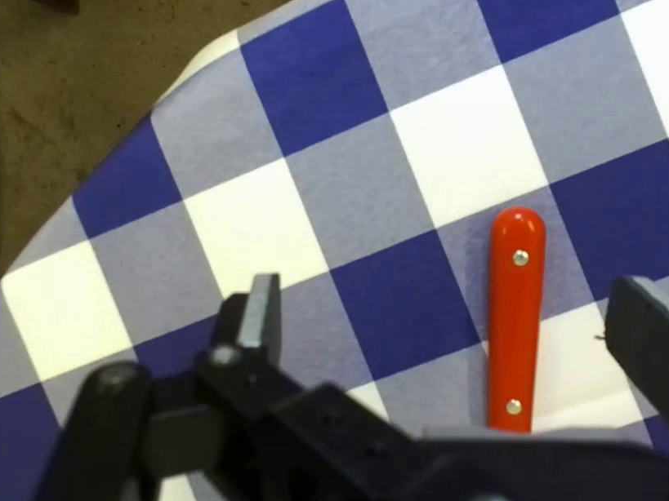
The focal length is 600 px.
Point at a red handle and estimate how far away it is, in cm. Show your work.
Position in the image: (519, 228)
Opposite edges: (489, 318), (539, 320)
Apparent span = √((539 - 489)² + (320 - 318)²) = 50 px
Physical span ≈ 1.6 cm
Depth = focal length × physical span / apparent span = 600 × 1.6 / 50 = 19.2 cm
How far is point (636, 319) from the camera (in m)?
0.14
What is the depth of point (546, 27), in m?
0.20
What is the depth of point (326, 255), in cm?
21.5
